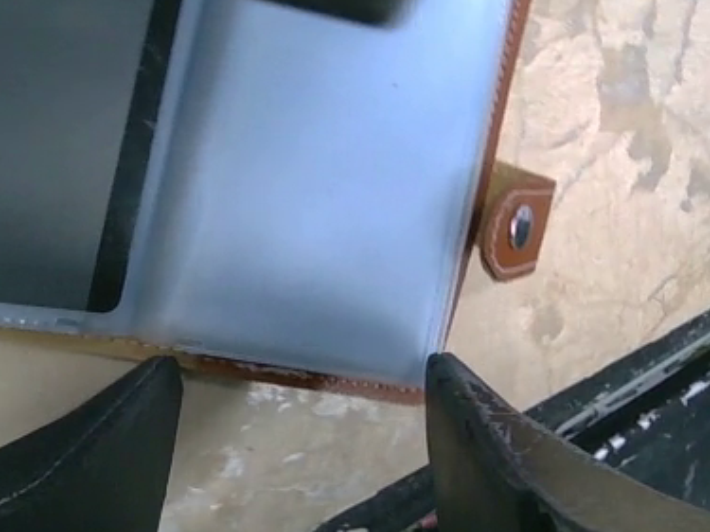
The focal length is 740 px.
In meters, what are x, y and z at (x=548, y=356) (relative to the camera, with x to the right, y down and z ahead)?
(0.057, 0.027, 0.219)

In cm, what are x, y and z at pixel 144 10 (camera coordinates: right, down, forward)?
(-3.7, -4.5, 12.7)

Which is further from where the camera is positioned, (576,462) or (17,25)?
(17,25)

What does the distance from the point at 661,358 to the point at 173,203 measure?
0.186m

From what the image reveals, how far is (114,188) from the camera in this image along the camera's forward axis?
130mm

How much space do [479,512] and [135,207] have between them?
0.079 m

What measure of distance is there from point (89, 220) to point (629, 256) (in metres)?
0.171

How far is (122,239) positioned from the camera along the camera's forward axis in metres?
0.132

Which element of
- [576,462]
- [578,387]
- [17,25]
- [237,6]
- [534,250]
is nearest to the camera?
[576,462]

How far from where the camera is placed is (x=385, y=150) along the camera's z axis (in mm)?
150

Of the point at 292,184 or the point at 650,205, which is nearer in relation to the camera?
the point at 292,184

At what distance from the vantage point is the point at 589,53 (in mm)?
210

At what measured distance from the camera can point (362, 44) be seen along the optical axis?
0.149 m

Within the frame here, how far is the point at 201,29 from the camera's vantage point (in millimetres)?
136

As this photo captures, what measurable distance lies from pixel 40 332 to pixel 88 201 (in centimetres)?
2.8

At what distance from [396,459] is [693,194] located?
140mm

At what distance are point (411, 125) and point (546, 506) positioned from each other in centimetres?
9.3

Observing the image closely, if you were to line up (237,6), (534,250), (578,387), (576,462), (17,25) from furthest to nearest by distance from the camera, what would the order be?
(578,387), (534,250), (237,6), (17,25), (576,462)

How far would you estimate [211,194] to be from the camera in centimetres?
13.9

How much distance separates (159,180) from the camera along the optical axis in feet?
0.443

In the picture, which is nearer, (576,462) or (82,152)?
(576,462)

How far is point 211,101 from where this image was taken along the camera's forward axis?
138mm

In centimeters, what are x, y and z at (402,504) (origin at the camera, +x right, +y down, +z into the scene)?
(1.2, 6.3, 19.5)
